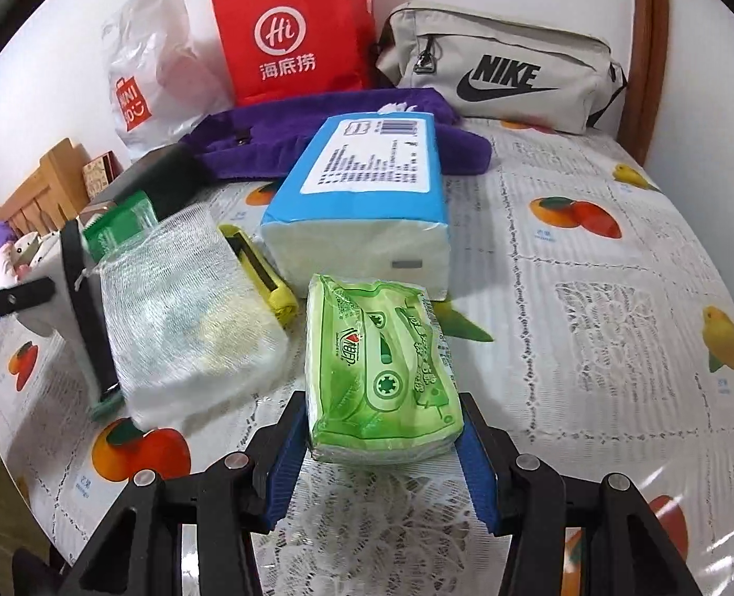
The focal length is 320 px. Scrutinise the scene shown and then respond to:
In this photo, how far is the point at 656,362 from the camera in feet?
0.41

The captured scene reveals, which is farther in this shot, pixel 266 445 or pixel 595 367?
pixel 595 367

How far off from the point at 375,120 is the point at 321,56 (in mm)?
285

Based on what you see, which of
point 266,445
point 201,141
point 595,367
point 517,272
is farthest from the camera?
point 201,141

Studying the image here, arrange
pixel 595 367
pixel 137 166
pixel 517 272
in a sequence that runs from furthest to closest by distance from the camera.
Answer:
pixel 137 166
pixel 517 272
pixel 595 367

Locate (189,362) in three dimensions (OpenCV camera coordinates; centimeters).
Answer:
(-8.2, 2.8, 13.0)

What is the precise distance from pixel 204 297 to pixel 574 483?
6.48 inches

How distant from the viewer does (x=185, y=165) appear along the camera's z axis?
0.28 metres

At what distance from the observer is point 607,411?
113 millimetres

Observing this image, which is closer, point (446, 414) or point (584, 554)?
point (584, 554)

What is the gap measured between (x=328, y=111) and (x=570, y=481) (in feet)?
1.60

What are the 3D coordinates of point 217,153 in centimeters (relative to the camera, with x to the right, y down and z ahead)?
(-15.8, -15.4, 29.0)

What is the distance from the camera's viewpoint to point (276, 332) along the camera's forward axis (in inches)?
5.61

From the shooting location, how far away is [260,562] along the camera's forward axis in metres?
0.09

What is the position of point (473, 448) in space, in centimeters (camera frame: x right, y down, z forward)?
(3.1, 4.4, 8.4)

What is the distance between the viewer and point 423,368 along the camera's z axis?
10.7 cm

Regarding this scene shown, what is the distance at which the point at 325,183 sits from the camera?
0.511 ft

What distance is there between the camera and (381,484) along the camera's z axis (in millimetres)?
109

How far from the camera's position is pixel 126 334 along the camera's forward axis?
127 mm

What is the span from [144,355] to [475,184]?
0.27m

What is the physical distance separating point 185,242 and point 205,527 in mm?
148

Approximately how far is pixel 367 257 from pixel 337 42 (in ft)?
1.33
